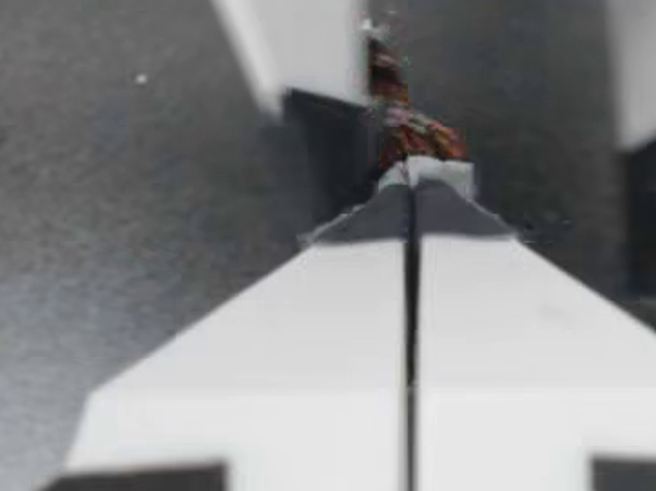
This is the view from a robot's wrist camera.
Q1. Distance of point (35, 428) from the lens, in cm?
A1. The estimated depth of point (35, 428) from the camera is 34.7 centimetres.

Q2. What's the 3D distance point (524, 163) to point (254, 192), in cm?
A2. Going straight from point (524, 163) to point (254, 192) covers 8.8 centimetres.

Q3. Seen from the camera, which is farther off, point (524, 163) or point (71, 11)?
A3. Looking at point (524, 163) and point (71, 11), the one further back is point (71, 11).

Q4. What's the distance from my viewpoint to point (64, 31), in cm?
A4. Judging by eye, point (64, 31) is 42.4 centimetres from the camera.

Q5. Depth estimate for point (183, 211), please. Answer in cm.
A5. The z-distance from the camera to point (183, 211) is 37.7 centimetres.

